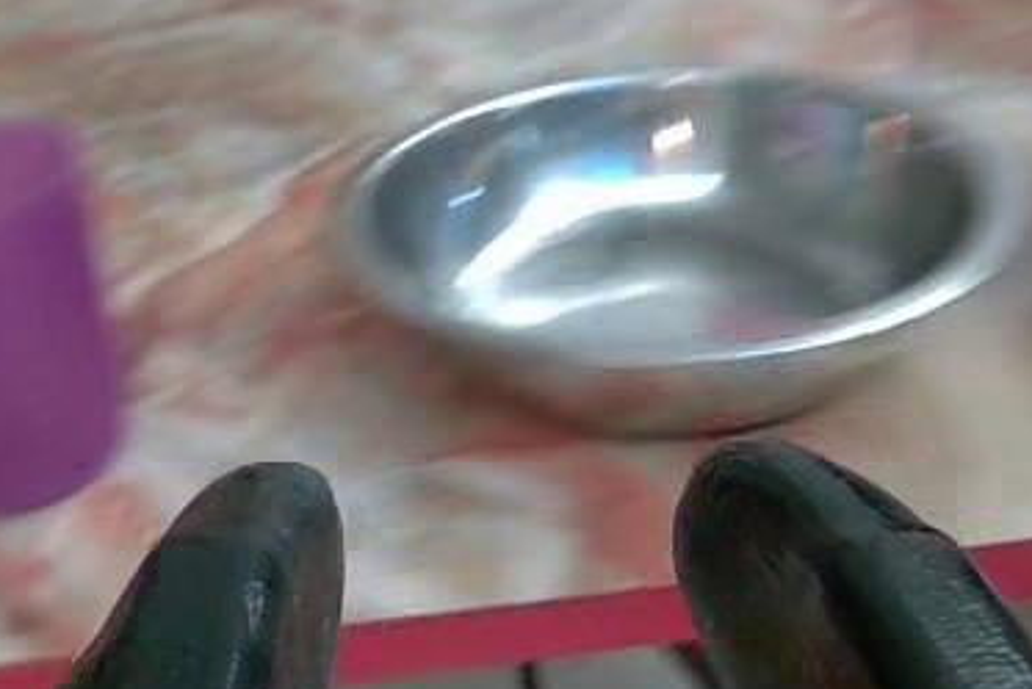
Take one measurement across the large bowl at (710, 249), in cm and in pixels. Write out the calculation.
Real size ≈ 15.7 cm
Edge pixels: (356, 261), (1014, 239)
Size in the image = √((1014 - 356)² + (261 - 239)²) = 658 px
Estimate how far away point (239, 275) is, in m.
0.37
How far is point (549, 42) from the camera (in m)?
0.55
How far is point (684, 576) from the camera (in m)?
0.11
